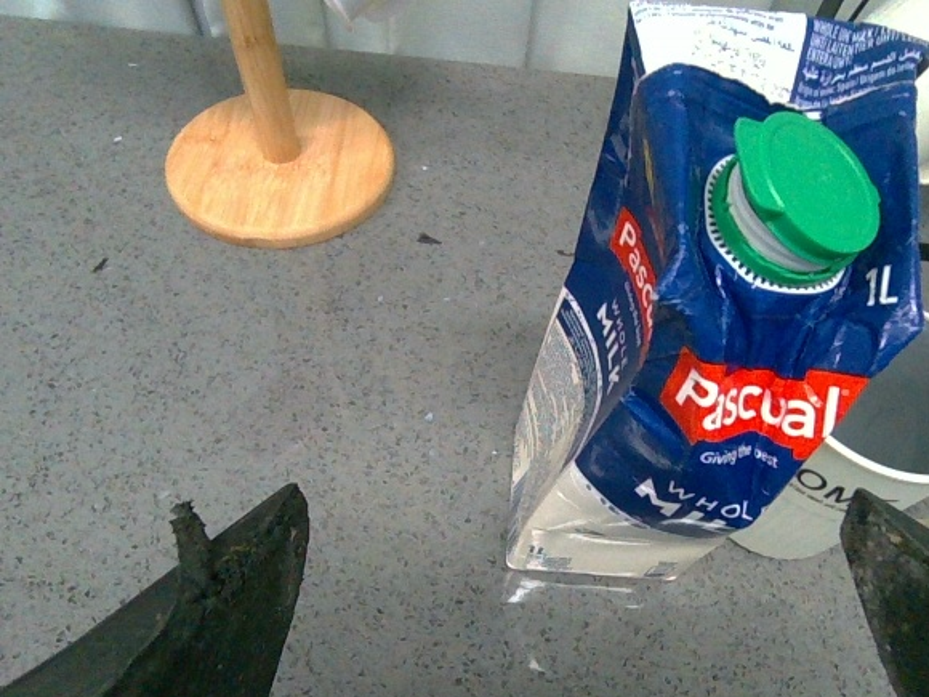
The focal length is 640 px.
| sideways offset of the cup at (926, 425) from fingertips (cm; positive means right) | +15.4 |
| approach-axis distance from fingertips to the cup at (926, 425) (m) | 0.132 |
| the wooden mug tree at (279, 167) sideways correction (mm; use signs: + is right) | -145 |
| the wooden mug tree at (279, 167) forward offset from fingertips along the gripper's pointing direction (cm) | 31.0 |
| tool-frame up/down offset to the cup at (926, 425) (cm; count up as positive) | -6.9 |
